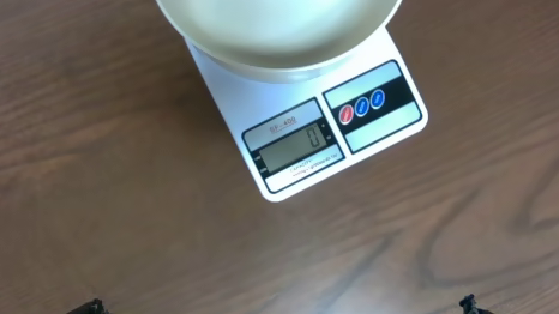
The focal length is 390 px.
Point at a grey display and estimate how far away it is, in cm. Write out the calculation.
Location: (305, 142)
Edges: (263, 161), (321, 133)
Size in the image = sqrt((321 - 263)**2 + (161 - 133)**2) = 64 px
True size ~ 5.2 cm
Depth = focal length * true size / size in the image = 390 * 5.2 / 64 = 31.7 cm
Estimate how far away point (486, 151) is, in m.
0.332
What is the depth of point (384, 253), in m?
0.323
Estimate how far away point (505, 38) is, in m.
0.343
